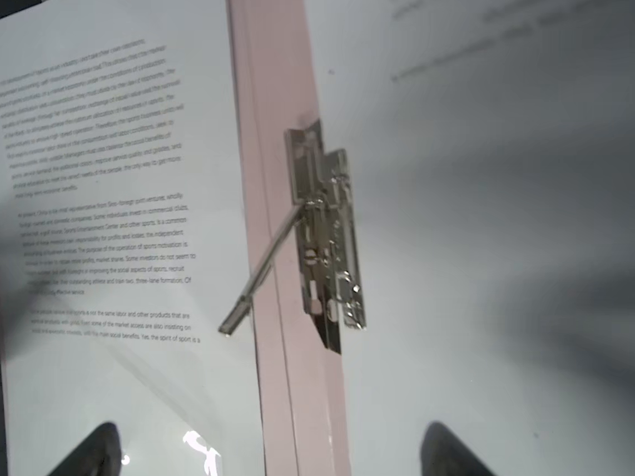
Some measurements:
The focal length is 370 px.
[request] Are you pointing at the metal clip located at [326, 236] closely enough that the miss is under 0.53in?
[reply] no
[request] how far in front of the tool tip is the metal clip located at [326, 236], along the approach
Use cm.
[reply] 9cm
